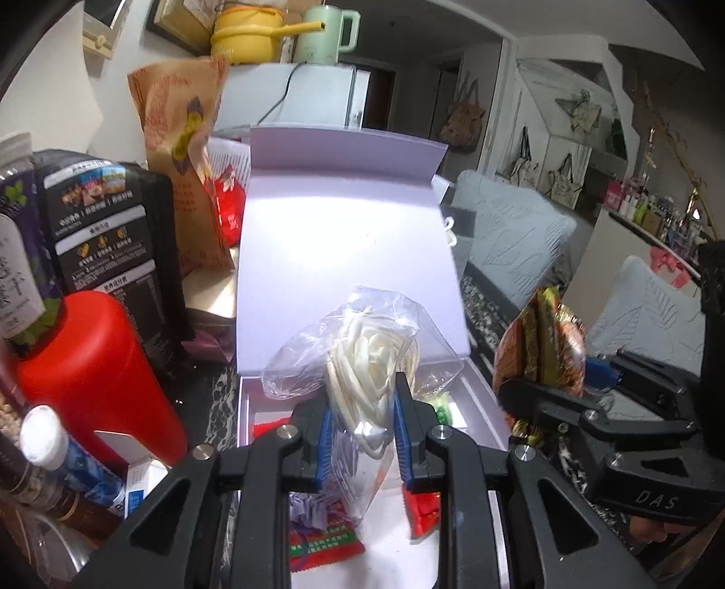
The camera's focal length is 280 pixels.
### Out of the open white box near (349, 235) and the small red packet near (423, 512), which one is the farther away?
the open white box

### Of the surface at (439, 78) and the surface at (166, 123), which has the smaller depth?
the surface at (166, 123)

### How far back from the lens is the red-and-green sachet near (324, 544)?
5.7 inches

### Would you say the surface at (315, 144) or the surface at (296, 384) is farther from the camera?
the surface at (315, 144)

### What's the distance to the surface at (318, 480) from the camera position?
2.6 inches

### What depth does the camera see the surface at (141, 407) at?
5.0 inches

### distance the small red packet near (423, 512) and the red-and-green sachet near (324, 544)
3.1 inches

